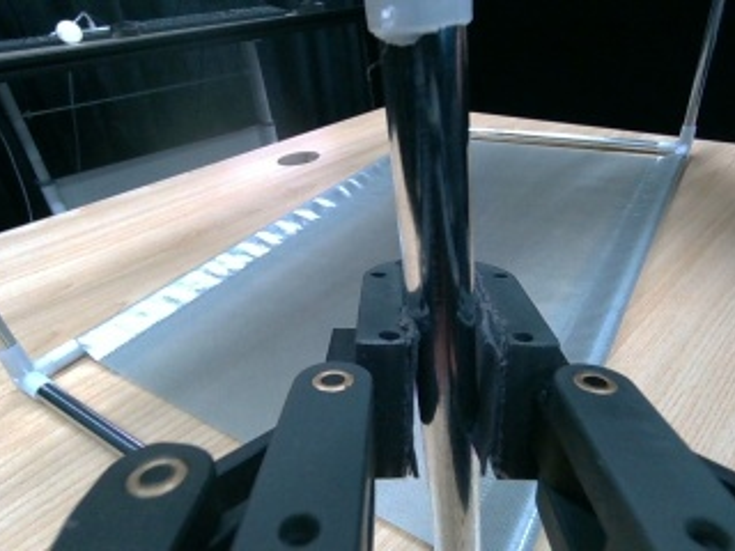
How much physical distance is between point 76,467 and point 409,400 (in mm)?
208

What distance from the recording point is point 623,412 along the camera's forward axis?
0.064 metres

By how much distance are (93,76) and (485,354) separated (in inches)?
74.32

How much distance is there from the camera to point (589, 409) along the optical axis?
0.065m

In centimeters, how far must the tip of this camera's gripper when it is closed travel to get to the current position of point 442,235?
3.7

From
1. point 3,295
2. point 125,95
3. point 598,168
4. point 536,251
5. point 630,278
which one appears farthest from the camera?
point 125,95

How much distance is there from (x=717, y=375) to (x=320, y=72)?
228.3cm

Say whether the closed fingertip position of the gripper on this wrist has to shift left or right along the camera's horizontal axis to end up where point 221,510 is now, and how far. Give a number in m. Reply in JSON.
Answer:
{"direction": "left", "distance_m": 0.032}

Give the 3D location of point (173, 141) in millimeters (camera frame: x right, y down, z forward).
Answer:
(-686, -476, 1789)

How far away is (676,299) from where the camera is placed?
27.5 cm

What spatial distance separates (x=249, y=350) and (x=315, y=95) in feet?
7.172

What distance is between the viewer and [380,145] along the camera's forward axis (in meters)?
0.595

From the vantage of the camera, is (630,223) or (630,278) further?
(630,223)

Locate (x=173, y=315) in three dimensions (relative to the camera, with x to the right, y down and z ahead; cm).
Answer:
(-12.4, 2.6, 32.4)

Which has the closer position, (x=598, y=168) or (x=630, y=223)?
(x=630, y=223)

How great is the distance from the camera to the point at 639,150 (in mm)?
487

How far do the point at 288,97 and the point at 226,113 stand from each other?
17.09 inches

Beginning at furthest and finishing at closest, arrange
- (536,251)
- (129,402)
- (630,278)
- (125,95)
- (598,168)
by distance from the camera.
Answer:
(125,95)
(598,168)
(536,251)
(630,278)
(129,402)

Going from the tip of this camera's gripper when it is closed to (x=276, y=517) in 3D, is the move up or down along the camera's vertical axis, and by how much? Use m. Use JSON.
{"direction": "down", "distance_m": 0.017}

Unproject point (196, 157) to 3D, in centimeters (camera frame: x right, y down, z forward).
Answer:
(-59.4, -41.2, 175.6)

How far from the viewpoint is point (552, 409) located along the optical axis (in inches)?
2.83

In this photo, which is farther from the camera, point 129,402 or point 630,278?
point 630,278

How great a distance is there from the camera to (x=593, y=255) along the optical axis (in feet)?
1.068

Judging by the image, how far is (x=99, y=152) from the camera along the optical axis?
168.0 cm

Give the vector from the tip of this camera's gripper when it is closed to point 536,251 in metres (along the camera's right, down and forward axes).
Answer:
(0.103, -0.024, 0.227)

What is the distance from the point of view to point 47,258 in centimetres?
42.7

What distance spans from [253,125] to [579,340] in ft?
5.978
